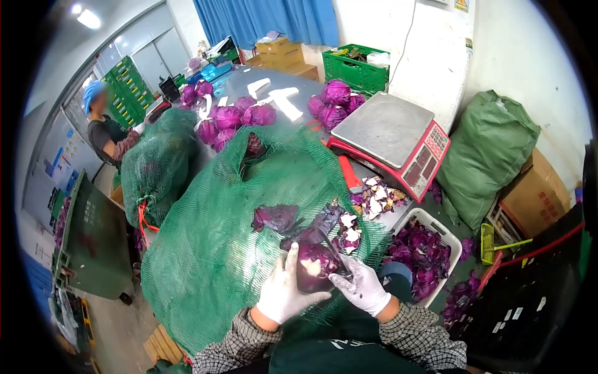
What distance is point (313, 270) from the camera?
32.3 centimetres

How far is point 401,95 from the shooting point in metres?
1.007

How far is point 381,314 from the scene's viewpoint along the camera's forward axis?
0.255m

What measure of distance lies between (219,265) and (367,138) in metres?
0.505

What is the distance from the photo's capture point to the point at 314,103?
65.7cm

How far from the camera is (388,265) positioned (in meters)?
0.617

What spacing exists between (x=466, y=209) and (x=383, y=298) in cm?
128.2

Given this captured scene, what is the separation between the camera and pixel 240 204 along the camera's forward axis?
20.69 inches

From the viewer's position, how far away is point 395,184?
472 millimetres

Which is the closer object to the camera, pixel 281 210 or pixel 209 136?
pixel 281 210

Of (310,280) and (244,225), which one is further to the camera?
(244,225)

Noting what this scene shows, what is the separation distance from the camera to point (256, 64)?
2.359 m

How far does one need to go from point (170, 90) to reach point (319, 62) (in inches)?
65.03

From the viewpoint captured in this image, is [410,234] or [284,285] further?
[410,234]

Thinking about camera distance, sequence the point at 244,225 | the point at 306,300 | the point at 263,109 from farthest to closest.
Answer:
the point at 263,109
the point at 244,225
the point at 306,300

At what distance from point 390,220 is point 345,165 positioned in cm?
20.9

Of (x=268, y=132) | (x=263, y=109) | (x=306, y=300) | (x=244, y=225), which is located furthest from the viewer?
(x=263, y=109)

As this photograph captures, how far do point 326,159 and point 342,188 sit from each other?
9.1 cm

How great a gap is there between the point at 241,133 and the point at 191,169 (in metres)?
0.357

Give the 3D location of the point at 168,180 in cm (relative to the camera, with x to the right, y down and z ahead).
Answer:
(-46.8, -2.8, 52.5)

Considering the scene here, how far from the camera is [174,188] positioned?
580 mm

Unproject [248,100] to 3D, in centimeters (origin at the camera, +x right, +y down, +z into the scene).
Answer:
(-24.4, -37.3, 72.6)

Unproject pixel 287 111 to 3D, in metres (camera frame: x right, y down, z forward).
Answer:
(-0.081, -0.340, 0.791)
